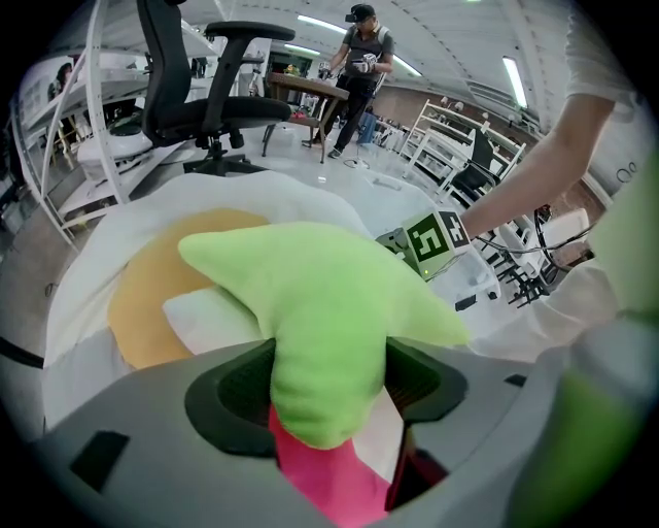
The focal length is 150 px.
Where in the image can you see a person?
[360,53]

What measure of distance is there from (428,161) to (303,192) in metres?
4.798

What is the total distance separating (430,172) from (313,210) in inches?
183.68

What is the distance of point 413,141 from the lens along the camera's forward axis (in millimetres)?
3610

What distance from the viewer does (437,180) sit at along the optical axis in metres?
3.306

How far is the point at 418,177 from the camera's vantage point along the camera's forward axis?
2608 millimetres

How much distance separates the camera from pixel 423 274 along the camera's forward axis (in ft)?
0.660

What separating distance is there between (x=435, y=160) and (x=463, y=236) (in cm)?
478.3

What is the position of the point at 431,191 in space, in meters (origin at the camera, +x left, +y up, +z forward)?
(-1.750, 1.218, 2.290)

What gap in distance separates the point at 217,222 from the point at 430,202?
0.887 m

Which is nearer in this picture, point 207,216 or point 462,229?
point 462,229

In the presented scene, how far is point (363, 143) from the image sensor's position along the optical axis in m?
2.780

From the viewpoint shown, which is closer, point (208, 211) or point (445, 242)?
point (445, 242)

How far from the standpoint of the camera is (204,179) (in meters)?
0.339

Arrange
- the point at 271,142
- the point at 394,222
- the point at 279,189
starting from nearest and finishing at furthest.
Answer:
the point at 279,189
the point at 394,222
the point at 271,142

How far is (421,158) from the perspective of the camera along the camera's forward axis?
3587mm

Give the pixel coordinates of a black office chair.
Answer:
[218,95]

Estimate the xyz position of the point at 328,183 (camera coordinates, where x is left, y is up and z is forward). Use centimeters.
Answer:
(1.6, 59.2, 110.1)

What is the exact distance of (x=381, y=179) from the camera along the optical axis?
679mm
